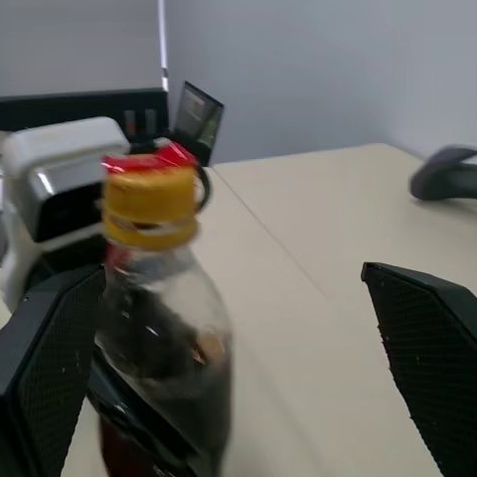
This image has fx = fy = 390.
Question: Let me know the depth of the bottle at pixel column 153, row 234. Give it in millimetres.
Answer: Around 109 mm.

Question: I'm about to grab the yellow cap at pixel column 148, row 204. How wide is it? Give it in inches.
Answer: Best guess: 1.0 in.

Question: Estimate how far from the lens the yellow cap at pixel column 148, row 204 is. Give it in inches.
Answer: Approximately 4.1 in.

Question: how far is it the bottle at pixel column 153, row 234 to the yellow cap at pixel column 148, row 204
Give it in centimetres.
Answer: Around 0.9 cm, point to point.

